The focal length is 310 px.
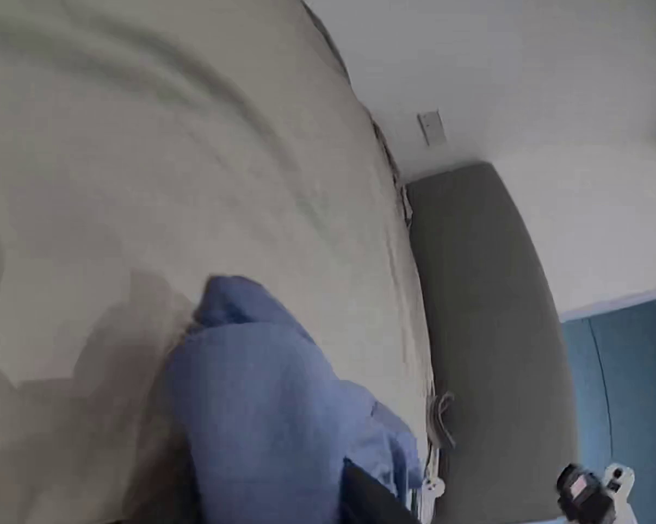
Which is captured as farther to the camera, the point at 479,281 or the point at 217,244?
the point at 479,281

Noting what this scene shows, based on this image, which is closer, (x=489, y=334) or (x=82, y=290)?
(x=82, y=290)

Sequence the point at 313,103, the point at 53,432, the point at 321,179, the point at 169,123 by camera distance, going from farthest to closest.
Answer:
the point at 313,103 → the point at 321,179 → the point at 169,123 → the point at 53,432

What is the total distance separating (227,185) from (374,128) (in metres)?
1.288

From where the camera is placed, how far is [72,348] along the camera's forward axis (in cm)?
7.6

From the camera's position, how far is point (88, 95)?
10.2 cm

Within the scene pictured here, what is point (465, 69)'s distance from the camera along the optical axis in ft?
3.534

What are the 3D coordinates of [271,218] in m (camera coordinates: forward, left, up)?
(0.231, 0.042, 0.033)

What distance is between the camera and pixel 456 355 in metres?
0.995

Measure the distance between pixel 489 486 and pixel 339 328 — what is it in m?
0.869

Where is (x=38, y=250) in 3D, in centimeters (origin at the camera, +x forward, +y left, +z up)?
(7.4, 9.6, 0.8)

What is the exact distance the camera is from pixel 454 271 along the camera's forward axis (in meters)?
1.181

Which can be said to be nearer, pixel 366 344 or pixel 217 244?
pixel 217 244

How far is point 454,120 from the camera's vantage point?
4.233 ft

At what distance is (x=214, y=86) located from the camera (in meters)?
0.204

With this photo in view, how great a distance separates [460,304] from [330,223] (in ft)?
2.970

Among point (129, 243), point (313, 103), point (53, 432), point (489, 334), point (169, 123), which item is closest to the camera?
point (53, 432)

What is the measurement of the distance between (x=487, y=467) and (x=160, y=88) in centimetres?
110.7

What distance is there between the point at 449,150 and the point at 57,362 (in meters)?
1.632

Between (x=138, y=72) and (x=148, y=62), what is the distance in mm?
14

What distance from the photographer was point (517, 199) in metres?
1.294

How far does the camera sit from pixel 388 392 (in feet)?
1.426

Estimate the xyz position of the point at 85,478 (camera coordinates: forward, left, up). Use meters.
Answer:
(0.061, 0.078, -0.068)
